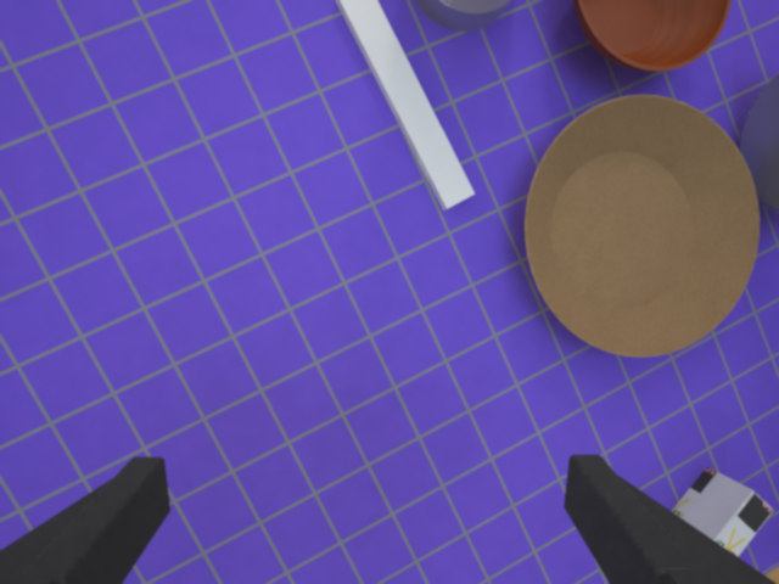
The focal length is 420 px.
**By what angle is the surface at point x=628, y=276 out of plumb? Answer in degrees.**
90

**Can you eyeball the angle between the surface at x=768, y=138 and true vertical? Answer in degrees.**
0

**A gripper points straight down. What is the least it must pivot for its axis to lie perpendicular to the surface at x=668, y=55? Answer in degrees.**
52

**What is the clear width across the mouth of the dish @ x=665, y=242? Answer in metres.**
0.13

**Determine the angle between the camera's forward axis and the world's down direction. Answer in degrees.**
9

